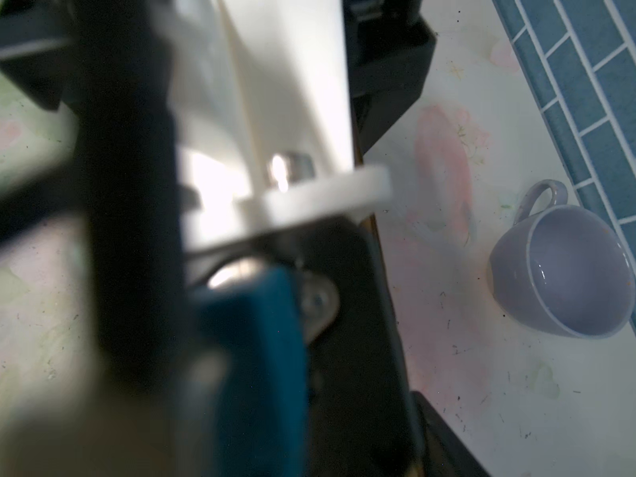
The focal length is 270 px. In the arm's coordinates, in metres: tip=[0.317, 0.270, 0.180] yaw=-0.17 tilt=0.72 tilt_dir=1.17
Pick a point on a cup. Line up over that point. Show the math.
Cup: at (563, 284)
Spot straight below the gripper: (284, 345)
Error right in the picture: about 0.308 m
Error up in the picture: about 0.063 m
Picture right, in the arm's axes = (cos(yaw), sin(yaw)) = (cos(-0.17), sin(-0.17)) = (0.986, -0.169)
Picture up, in the arm's axes = (-sin(yaw), cos(yaw)) = (0.169, 0.986)
Move = error right * picture right + error up * picture up = 0.308 * (0.986, -0.169) + 0.063 * (0.169, 0.986) = (0.314, 0.010) m
Goal = tip + move = (0.317, 0.270) + (0.314, 0.010) = (0.631, 0.280) m
Distance to move = sqrt(0.314^2 + 0.010^2) = 0.314 m
Lined up already (within 0.02 m)? 0.314 >= 0.02, so no
